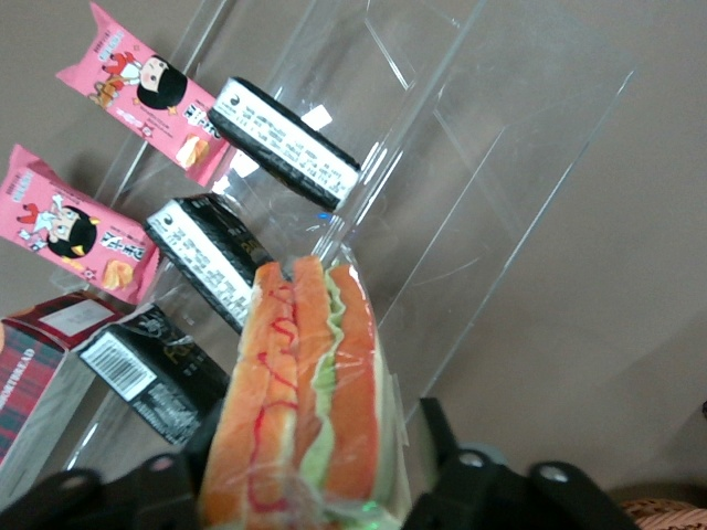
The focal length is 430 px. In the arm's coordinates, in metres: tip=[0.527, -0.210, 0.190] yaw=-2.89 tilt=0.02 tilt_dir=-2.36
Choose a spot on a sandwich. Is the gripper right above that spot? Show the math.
Sandwich: at (304, 375)
Where the gripper would land: (331, 411)
Offset right in the picture ~ -0.007 m
Offset up in the picture ~ 0.020 m
Picture right, in the arm's axes = (cos(yaw), sin(yaw)) = (cos(-2.89), sin(-2.89)) = (-0.969, -0.249)
Picture up, in the arm's axes = (-sin(yaw), cos(yaw)) = (0.249, -0.969)
Move = offset right * picture right + offset up * picture up = -0.007 * (-0.969, -0.249) + 0.020 * (0.249, -0.969) = (0.012, -0.018) m
Goal = tip + move = (0.527, -0.210) + (0.012, -0.018) = (0.539, -0.228) m
Distance to move = sqrt(0.012**2 + (-0.018)**2) = 0.022 m
Lined up (within 0.02 m)? 0.022 >= 0.02, so no
